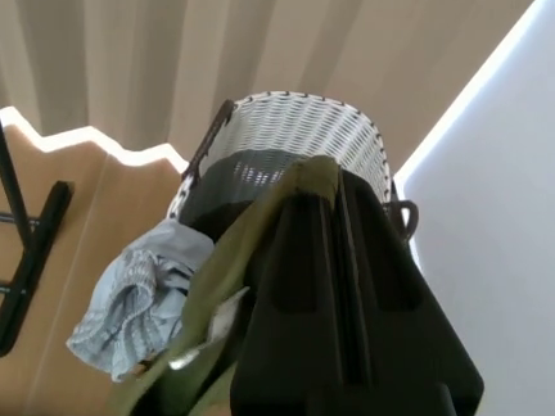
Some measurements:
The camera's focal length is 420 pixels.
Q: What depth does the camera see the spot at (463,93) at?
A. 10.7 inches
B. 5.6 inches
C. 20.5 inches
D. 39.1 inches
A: D
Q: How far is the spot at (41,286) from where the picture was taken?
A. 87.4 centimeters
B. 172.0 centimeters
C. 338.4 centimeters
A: A
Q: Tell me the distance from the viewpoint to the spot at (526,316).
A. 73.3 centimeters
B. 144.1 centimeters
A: A
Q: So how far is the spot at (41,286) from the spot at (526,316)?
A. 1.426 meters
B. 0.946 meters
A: B
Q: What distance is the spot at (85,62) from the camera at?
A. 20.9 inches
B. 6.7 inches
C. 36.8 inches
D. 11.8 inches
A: C
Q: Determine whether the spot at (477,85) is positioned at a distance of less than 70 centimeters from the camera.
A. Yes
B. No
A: B
